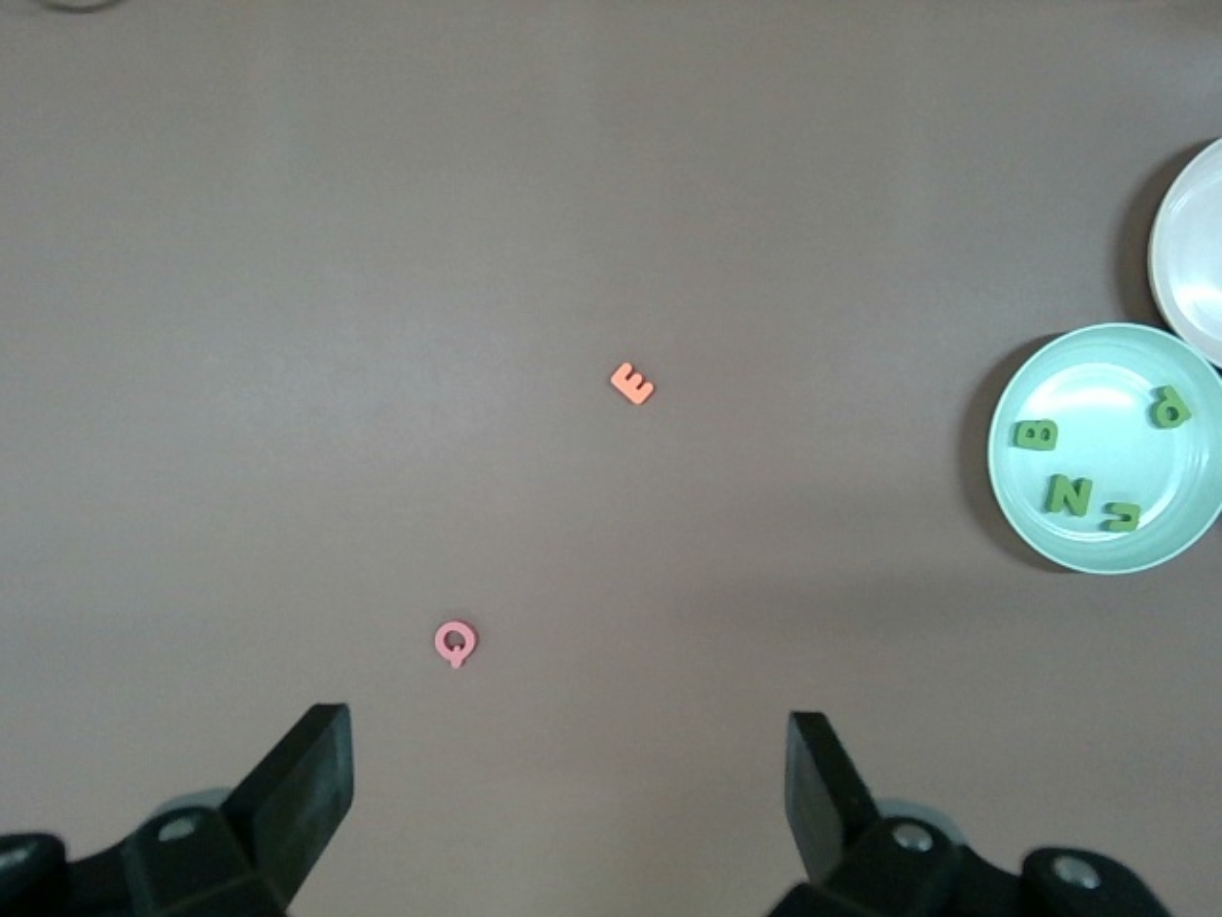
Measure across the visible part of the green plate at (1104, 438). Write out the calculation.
Physical size ≈ 19.5 cm
Opposite edges: (1104, 325), (1104, 572)
Size in pixels = 572 − 325 = 247 px
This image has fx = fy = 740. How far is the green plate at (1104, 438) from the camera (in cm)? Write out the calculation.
Depth = focal length × physical size / size in pixels = 740 × 19.5 / 247 = 58.4 cm
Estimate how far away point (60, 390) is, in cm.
60.9
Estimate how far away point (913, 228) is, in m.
0.597
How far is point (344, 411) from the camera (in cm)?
60.8
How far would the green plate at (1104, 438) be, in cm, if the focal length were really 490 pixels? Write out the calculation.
Depth = focal length × physical size / size in pixels = 490 × 19.5 / 247 = 38.7 cm
